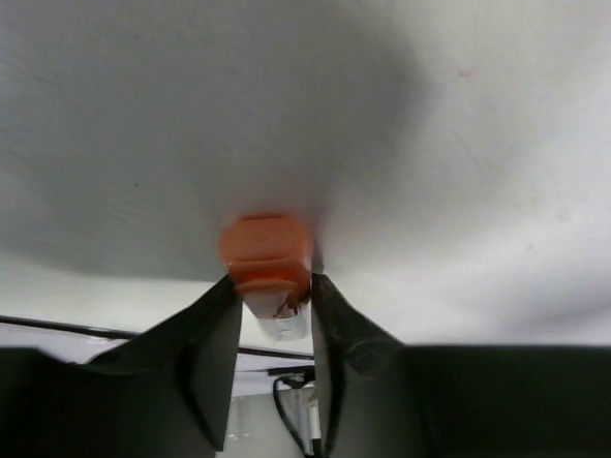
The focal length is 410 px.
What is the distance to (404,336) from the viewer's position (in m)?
0.30

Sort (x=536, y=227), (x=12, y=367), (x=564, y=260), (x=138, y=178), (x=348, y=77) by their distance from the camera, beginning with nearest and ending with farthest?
(x=12, y=367), (x=348, y=77), (x=138, y=178), (x=536, y=227), (x=564, y=260)

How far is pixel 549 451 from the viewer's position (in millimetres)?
29

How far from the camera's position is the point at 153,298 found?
0.16 metres

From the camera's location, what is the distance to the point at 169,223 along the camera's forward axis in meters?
0.10

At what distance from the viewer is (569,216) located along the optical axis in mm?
122

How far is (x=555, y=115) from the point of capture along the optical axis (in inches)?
3.04

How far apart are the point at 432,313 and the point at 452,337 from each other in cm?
9.5

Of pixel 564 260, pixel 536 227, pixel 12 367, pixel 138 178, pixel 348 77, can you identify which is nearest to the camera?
pixel 12 367

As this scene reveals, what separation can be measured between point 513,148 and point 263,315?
0.10 metres

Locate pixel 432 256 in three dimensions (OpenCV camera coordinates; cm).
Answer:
(4.5, 1.0, 14.4)

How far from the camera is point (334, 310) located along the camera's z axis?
10.3 centimetres

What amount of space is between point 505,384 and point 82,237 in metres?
0.11

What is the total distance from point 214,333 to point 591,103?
87mm

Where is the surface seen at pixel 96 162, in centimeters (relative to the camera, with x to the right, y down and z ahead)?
(-4.1, -1.3, 7.7)

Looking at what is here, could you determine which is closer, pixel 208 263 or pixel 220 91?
pixel 220 91

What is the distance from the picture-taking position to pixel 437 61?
2.46 inches

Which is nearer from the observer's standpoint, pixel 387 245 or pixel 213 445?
pixel 213 445

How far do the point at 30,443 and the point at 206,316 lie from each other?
0.06 metres

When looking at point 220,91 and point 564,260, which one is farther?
point 564,260

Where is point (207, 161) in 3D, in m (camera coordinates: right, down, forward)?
(-0.020, -0.013, 0.081)

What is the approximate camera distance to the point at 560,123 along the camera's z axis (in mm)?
80
